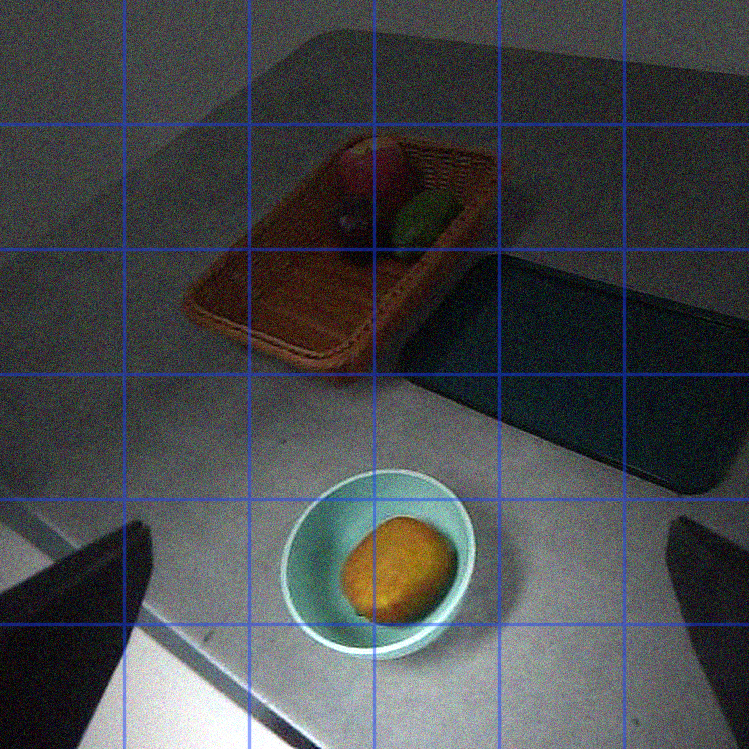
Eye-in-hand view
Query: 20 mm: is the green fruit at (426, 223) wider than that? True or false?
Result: true
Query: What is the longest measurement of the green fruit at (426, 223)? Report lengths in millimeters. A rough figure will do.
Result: 72 mm
